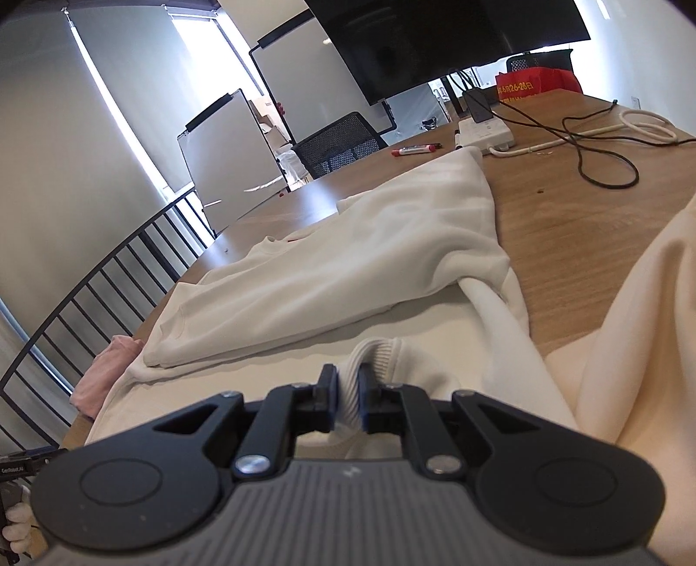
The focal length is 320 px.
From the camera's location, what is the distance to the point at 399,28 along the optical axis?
101.6 centimetres

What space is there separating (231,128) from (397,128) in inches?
34.61

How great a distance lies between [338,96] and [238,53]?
2330 mm

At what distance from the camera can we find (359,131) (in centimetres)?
129.9

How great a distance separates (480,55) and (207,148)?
1468 millimetres

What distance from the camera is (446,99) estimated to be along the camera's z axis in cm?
137.8

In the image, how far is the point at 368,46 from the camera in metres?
1.095

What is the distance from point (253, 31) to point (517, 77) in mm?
1376

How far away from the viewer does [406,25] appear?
1002 millimetres

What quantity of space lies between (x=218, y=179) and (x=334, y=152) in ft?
2.360

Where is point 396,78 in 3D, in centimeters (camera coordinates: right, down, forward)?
(19.4, -98.9, 117.7)

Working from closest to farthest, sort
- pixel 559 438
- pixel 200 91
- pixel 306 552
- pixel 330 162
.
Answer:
pixel 306 552
pixel 559 438
pixel 330 162
pixel 200 91

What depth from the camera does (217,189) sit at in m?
1.615

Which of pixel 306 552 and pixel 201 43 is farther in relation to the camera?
pixel 201 43

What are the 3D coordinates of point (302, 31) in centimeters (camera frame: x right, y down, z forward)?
(-24.5, -132.5, 116.0)

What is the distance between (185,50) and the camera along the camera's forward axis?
1.947 metres

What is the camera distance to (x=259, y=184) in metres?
1.585

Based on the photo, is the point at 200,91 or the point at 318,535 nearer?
the point at 318,535

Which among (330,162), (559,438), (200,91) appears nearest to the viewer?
(559,438)

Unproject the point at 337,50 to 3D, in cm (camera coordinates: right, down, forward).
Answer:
(-6.5, -112.5, 112.7)

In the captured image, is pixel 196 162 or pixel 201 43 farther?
pixel 201 43

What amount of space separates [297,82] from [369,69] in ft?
1.293

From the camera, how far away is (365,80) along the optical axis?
3.957 ft
